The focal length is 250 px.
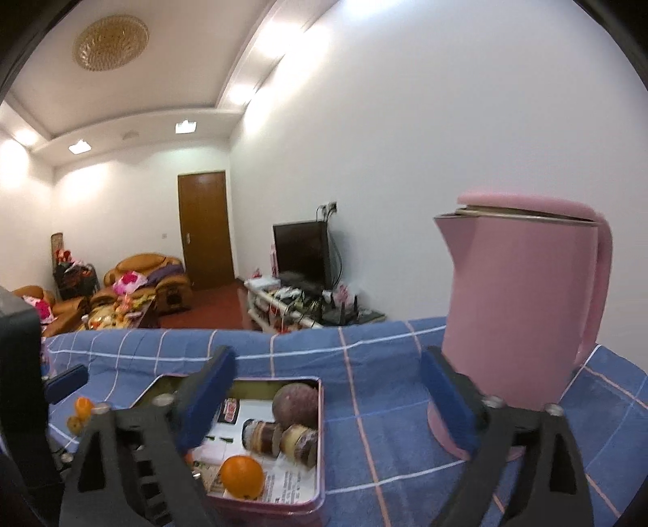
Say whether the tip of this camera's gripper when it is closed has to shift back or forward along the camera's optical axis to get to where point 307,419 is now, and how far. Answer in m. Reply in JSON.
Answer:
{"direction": "forward", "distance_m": 0.078}

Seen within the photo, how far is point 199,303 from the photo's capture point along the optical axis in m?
3.337

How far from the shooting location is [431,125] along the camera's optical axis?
90.6 cm

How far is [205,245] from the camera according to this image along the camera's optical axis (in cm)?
400.7

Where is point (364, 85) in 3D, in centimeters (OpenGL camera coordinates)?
(23.3, 116.8, -115.8)

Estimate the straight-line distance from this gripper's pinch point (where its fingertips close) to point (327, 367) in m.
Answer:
0.167

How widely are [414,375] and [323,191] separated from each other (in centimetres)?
164.8

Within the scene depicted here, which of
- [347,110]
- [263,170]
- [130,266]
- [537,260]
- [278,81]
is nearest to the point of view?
[537,260]

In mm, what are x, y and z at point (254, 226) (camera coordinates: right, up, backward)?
(-944, 704, -3164)

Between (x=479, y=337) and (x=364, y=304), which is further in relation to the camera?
(x=364, y=304)

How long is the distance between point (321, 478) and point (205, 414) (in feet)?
0.349

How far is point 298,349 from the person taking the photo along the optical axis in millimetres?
298

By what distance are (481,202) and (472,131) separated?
0.972 m

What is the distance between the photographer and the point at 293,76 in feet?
5.872

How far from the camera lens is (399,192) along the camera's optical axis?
117.4 centimetres

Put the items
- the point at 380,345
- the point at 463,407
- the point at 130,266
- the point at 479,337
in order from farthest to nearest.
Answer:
the point at 130,266 > the point at 380,345 > the point at 479,337 > the point at 463,407

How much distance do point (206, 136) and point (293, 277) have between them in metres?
3.649

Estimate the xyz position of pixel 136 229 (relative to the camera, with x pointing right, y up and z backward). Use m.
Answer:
(-3.204, 0.835, -3.245)

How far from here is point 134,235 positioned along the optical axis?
3.234 m

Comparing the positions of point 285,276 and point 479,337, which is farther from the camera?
point 285,276

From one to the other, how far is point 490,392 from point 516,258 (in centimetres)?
9.4

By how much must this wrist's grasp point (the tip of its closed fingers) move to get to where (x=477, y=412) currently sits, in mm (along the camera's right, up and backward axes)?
(49, -7, 67)

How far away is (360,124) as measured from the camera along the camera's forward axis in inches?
50.61

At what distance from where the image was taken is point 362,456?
0.184m

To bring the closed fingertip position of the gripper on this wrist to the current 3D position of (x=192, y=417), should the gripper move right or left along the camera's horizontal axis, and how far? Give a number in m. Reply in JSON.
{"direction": "left", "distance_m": 0.047}

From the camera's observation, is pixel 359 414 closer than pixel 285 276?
Yes

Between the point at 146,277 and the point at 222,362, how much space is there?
3.832 m
